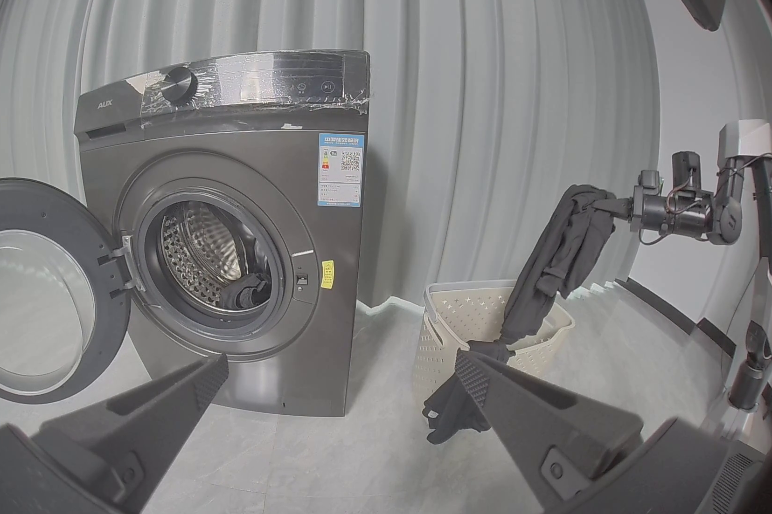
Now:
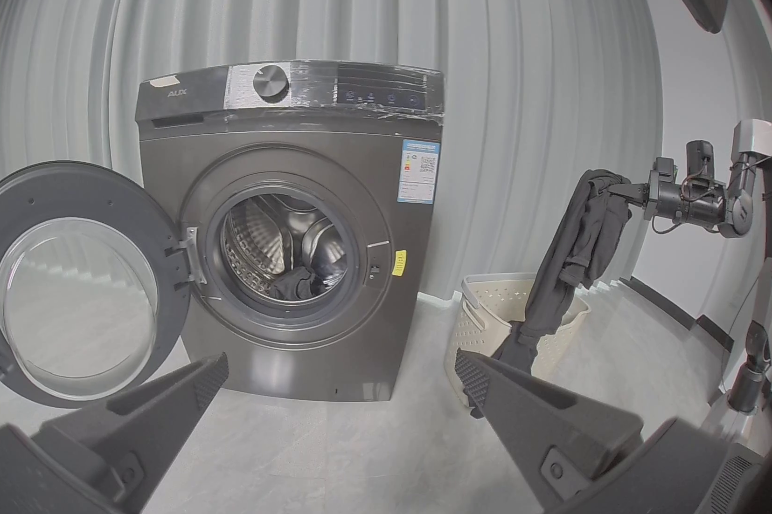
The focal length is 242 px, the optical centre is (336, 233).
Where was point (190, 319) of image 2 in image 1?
[133, 325]
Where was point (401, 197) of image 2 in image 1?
[322, 201]
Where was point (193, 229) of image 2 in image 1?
[127, 238]
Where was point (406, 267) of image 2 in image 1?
[336, 278]
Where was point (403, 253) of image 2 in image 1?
[330, 264]
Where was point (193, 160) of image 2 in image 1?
[120, 169]
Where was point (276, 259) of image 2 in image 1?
[230, 264]
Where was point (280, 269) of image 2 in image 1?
[235, 274]
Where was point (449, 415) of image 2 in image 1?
[409, 436]
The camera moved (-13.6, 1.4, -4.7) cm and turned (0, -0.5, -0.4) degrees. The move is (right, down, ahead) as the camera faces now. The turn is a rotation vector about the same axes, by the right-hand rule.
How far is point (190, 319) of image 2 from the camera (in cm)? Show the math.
Match in image 1: (133, 325)
Lens distortion: too large to triangulate
Depth by eye ~ 53.4 cm
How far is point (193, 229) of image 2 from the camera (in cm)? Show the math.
Match in image 1: (127, 238)
Lens distortion: too large to triangulate
Depth by eye ~ 46.3 cm
